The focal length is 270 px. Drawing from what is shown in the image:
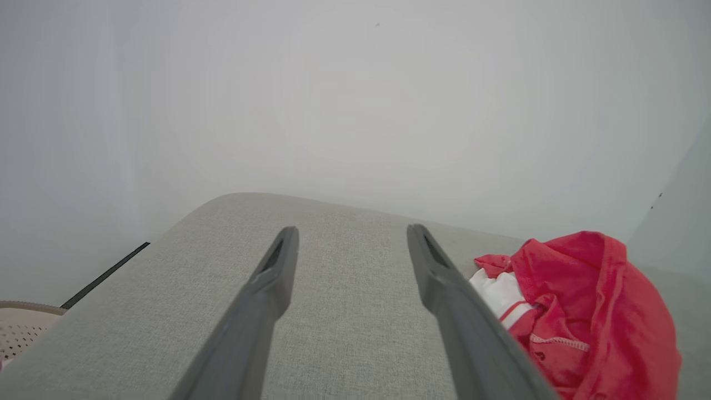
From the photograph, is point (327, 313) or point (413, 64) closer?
point (327, 313)

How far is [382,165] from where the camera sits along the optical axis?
2.097 feet

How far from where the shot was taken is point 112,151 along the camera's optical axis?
609 mm

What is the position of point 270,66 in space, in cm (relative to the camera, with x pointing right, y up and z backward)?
(-16.8, 25.4, -54.5)

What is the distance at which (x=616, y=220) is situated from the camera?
2.342 feet

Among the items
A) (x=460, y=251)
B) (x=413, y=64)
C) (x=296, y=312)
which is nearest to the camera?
(x=296, y=312)

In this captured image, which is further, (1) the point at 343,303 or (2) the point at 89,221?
(2) the point at 89,221

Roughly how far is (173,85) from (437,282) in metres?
0.679

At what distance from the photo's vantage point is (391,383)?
0.747ft

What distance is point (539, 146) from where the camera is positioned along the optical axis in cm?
62.5

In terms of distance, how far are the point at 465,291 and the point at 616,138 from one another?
0.824 metres

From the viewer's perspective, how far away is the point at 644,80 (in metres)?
0.564

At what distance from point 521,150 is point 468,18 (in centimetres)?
31.5

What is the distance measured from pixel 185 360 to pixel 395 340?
7.36 inches

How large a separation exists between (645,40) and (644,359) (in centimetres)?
67.8

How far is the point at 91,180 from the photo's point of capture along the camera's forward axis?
23.01 inches

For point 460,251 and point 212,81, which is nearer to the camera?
point 460,251

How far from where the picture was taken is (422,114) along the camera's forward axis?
58.9 centimetres

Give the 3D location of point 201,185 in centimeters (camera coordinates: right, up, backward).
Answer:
(-37.4, 1.7, -66.4)

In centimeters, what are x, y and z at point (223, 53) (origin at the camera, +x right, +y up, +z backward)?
(-26.1, 27.9, -53.3)

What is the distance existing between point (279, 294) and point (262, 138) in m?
0.580

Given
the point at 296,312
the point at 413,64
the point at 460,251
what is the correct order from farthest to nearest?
1. the point at 413,64
2. the point at 460,251
3. the point at 296,312

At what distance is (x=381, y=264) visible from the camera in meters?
0.351
